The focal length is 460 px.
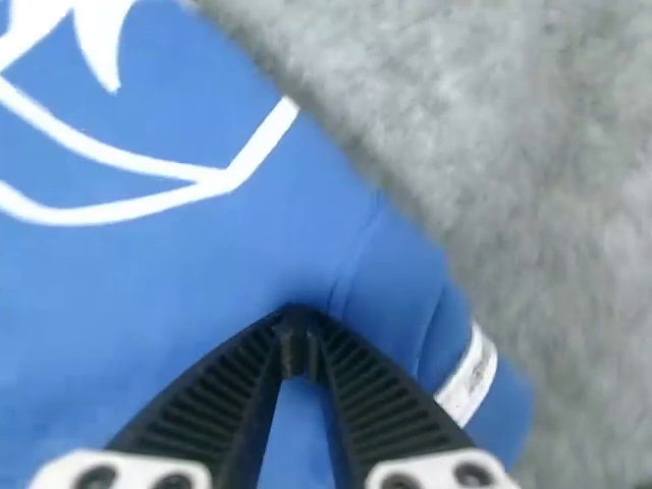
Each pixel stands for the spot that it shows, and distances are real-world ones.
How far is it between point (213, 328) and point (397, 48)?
88mm

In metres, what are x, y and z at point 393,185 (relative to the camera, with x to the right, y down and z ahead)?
(0.016, -0.017, 0.129)

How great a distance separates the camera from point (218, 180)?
0.365 feet

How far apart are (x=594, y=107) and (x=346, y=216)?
0.079 meters

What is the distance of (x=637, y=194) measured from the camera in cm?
14.0

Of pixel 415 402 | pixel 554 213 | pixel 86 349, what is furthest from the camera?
pixel 554 213

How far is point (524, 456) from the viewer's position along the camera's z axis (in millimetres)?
154

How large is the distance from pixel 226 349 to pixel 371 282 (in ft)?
0.134

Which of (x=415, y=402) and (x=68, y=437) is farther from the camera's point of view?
(x=68, y=437)

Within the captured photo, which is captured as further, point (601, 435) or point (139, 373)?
point (601, 435)

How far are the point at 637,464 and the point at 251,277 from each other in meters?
0.153

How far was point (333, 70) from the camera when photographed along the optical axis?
0.120 m

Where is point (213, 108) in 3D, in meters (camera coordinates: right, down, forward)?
(-0.029, -0.032, 0.107)

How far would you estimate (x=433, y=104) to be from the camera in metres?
0.126

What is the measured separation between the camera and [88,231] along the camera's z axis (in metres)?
0.109

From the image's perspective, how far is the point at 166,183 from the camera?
11.0 centimetres

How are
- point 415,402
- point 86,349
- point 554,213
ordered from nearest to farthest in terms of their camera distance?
point 415,402
point 86,349
point 554,213

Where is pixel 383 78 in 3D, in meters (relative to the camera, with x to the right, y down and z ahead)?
(0.013, -0.044, 0.123)

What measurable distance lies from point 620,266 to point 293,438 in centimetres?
11.2

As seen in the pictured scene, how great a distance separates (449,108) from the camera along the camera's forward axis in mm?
127

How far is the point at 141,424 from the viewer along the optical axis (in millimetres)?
85

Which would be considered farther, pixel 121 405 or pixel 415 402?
pixel 121 405
